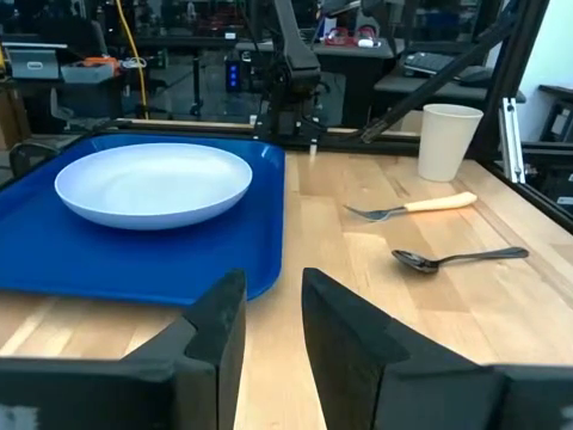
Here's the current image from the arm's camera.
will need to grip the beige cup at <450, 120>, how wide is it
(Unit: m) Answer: Best guess: 0.070 metres.
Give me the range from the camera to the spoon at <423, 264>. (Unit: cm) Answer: Estimated at 38.3 centimetres.
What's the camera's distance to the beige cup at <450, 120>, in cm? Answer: Roughly 57.0 centimetres.
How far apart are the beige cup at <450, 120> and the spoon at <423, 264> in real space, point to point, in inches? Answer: Somewhere around 11.8 inches.
